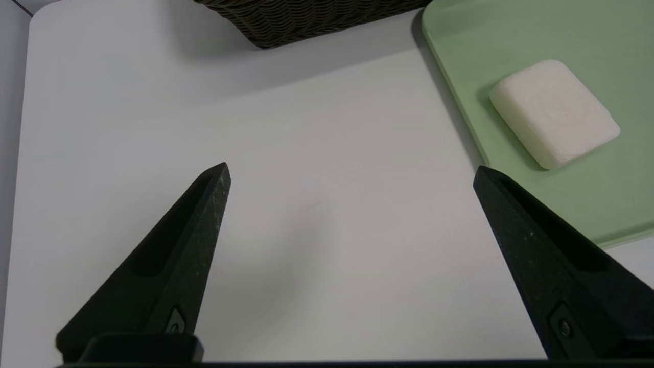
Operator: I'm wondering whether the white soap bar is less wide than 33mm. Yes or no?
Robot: No
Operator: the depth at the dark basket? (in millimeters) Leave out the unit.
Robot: 304
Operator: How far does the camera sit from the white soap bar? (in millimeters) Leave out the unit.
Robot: 256
